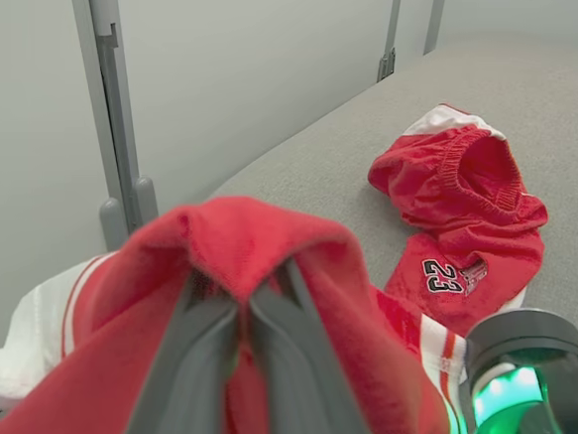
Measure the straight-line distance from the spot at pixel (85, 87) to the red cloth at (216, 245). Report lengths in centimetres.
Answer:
65.1
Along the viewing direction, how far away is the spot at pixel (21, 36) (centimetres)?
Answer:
54.2
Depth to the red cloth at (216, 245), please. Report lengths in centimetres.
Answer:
8.5
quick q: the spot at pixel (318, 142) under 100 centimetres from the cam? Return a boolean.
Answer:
true
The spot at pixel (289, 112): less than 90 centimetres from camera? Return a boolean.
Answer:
false
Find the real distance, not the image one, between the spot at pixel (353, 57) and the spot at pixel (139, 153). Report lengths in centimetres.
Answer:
82.5
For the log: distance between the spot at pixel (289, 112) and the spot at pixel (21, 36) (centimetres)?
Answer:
71.6
